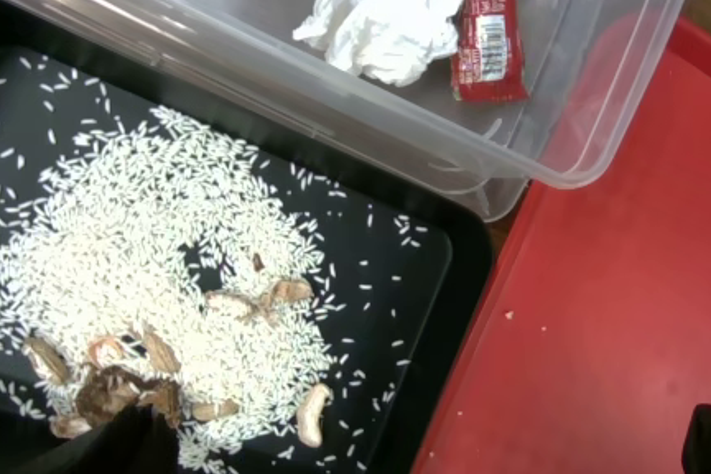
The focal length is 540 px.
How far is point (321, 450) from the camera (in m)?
0.289
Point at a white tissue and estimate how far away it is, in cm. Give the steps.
Pixel: (381, 27)
Edges: (308, 17), (451, 17)
Apparent span = 451 − 308 = 143 px
True span ≈ 6.9 cm
Distance from the camera = focal length × true span ÷ apparent span = 540 × 6.9 ÷ 143 = 26.1 cm
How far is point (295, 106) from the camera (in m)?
0.276
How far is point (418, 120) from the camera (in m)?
0.204
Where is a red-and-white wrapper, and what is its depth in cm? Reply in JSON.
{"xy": [489, 60], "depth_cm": 28.1}
